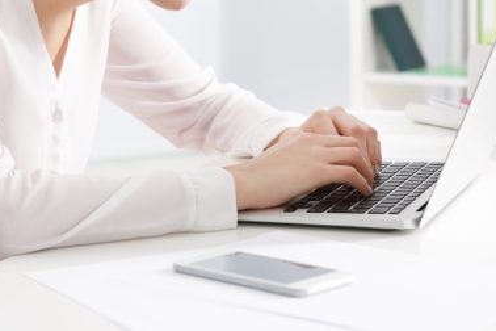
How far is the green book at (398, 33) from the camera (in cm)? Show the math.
Opposite edges: (381, 5), (412, 71)
True size across the view ≈ 19.1 cm
Size in pixels = √((412 − 381)² + (71 − 5)²) = 73 px
Focal length ≈ 1870 px
Depth = focal length × true size ÷ size in pixels = 1870 × 19.1 ÷ 73 = 489.3 cm
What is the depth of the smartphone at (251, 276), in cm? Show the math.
Opposite edges: (181, 261), (331, 289)
True size across the view ≈ 15.7 cm
Size in pixels = √((331 − 181)² + (289 − 261)²) = 153 px
Depth = focal length × true size ÷ size in pixels = 1870 × 15.7 ÷ 153 = 191.9 cm
